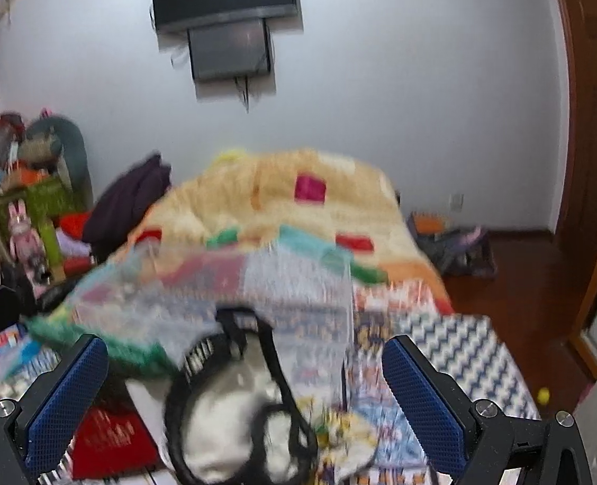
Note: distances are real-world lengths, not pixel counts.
**Tell me the distance between the spot at pixel (x=17, y=303) and the spot at pixel (x=39, y=164).**
about 78.4 in

**Tell me the distance between the black strap @ (x=243, y=406) and the spot at pixel (x=428, y=115).**
about 70.6 in

**Tell me the distance between the spot at pixel (x=201, y=208) and the spot at pixel (x=157, y=231).**
about 5.8 in

**Tell me the distance between the spot at pixel (x=335, y=121) and the spot at pixel (x=168, y=336).**
about 62.2 in

**Please tell me the depth of the spot at pixel (x=201, y=208) as seen from the camera.**
about 35.6 in

**Estimate the depth separation of the spot at pixel (x=335, y=121) relative to the black strap @ (x=243, y=406).**
about 56.6 in

**For the spot at pixel (x=17, y=303) and the spot at pixel (x=39, y=164), whose distance to the camera is larger?**
the spot at pixel (x=39, y=164)

**In this picture, how far from the camera is the spot at pixel (x=168, y=336)?**
about 9.8 in

